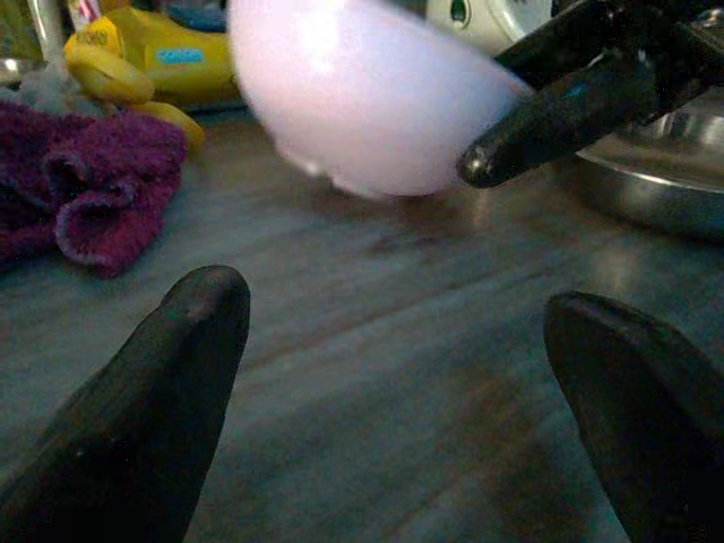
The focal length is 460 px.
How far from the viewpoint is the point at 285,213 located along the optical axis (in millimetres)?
212

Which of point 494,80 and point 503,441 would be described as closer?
point 503,441

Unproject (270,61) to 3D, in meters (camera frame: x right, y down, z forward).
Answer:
(-0.034, -0.076, 0.161)

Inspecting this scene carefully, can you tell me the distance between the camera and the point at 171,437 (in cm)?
6.3

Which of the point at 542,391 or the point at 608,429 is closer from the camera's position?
the point at 608,429

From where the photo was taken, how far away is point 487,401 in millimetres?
122

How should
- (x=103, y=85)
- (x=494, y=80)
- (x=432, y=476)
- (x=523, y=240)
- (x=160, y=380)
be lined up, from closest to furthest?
1. (x=160, y=380)
2. (x=432, y=476)
3. (x=494, y=80)
4. (x=523, y=240)
5. (x=103, y=85)

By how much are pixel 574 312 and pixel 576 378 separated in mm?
13

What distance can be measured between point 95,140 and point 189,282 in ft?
0.432

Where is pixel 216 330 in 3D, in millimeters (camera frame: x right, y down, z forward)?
(-26, 10, 78)

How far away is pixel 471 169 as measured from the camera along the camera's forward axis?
15.2 cm

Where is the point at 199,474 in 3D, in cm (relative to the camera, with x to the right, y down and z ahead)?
(-2.7, 3.3, 7.3)

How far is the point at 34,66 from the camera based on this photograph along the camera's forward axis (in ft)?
1.219

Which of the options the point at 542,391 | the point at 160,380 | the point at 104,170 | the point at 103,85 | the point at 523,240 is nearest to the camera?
the point at 160,380

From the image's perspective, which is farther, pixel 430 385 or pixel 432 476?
pixel 430 385

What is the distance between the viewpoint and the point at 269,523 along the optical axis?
93mm

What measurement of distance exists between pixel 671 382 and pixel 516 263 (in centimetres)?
12.0

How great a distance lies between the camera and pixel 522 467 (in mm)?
106

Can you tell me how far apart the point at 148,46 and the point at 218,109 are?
6.4 cm

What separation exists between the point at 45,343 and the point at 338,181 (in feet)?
0.399

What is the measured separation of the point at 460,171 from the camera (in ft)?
0.528

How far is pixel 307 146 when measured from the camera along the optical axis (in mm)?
179
